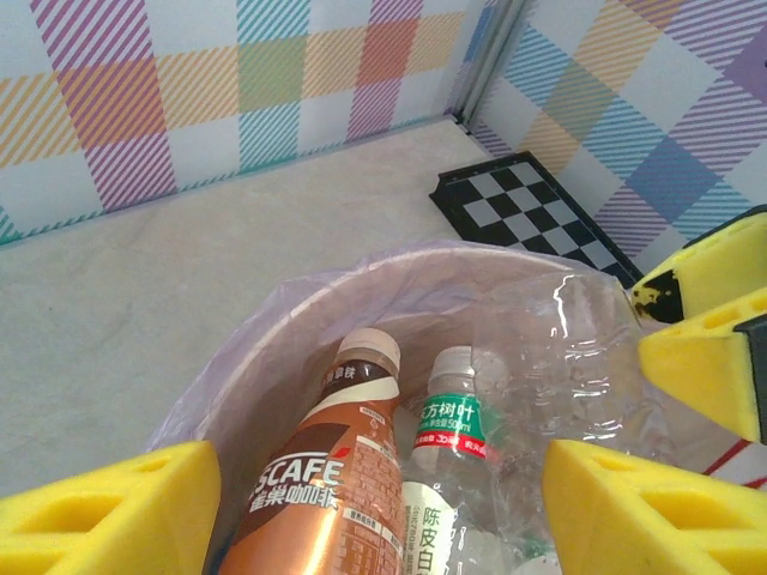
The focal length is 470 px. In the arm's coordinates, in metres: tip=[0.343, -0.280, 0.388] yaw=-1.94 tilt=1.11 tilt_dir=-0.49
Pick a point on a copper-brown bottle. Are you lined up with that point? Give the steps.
Copper-brown bottle: pixel (330, 503)
Going straight down, the gripper lands at: (328, 528)
Gap right in the image ≈ 0.000 m
Gap up in the image ≈ 0.008 m
Image right, in the arm's axes = (cos(yaw), sin(yaw)) = (cos(-1.94), sin(-1.94)) = (-0.361, -0.933)
Image up, in the arm's axes = (-sin(yaw), cos(yaw)) = (0.933, -0.361)
Move = gap right × image right + gap up × image up = 0.000 × (-0.361, -0.933) + 0.008 × (0.933, -0.361) = (0.007, -0.003) m
New position = tip + move = (0.343, -0.280) + (0.007, -0.003) = (0.350, -0.283) m
Distance to move = √(0.007² + (-0.003)²) = 0.008 m
Lined up (within 0.02 m)? 0.008 < 0.02, so yes
